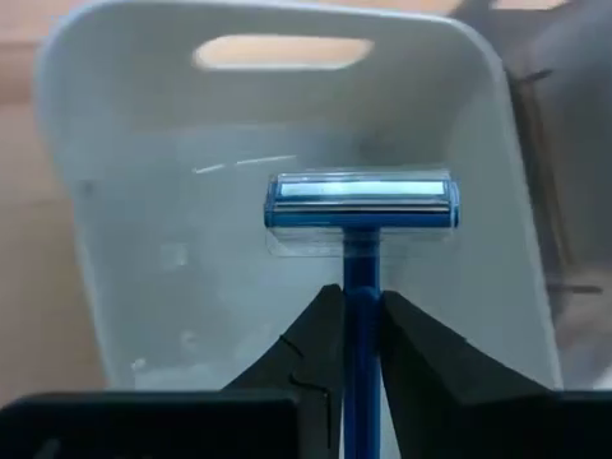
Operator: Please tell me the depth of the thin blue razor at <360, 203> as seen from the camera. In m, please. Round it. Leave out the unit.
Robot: 0.08
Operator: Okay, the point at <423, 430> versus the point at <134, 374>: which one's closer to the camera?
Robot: point at <423, 430>
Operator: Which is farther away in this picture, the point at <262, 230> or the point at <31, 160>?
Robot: point at <262, 230>
